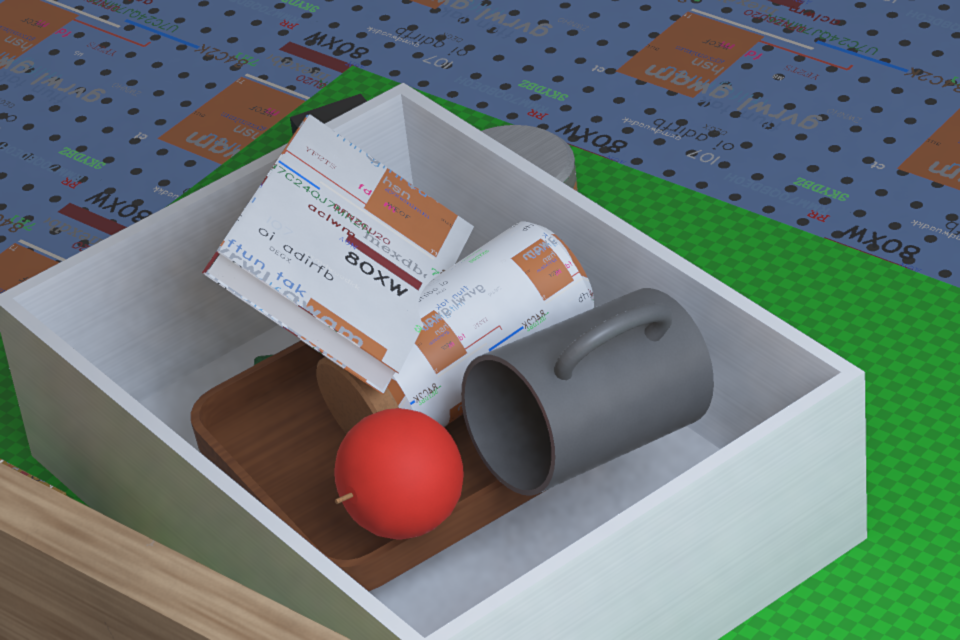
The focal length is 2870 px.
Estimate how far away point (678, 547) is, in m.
1.480
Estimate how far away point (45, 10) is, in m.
3.572
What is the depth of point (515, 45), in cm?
340.9
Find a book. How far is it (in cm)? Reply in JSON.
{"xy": [339, 252], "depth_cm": 159.6}
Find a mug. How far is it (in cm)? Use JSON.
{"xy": [587, 390], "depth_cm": 150.1}
